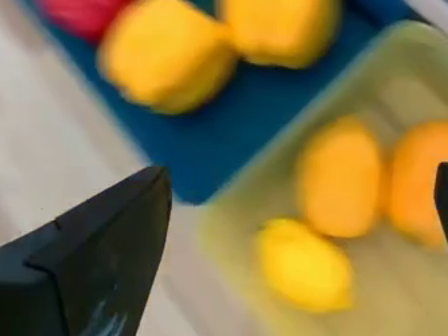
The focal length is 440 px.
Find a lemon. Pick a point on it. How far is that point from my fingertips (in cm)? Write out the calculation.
Where the fingertips would meet: pixel (307, 186), depth ≈ 10.9 cm
Lemon: pixel (306, 265), depth ≈ 25.2 cm
Ahead = object depth - fingertip depth = 25.2 - 10.9 = 14.3 cm
Right of the fingertips ≈ 1.3 cm
Down from the fingertips ≈ 7.0 cm
Straight-line distance = √(ahead² + right² + down²) = √(14.3² + 1.3² + 7.0²) = 16.0 cm
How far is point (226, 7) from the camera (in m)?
0.276
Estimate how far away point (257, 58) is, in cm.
29.2
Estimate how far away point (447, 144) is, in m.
0.246
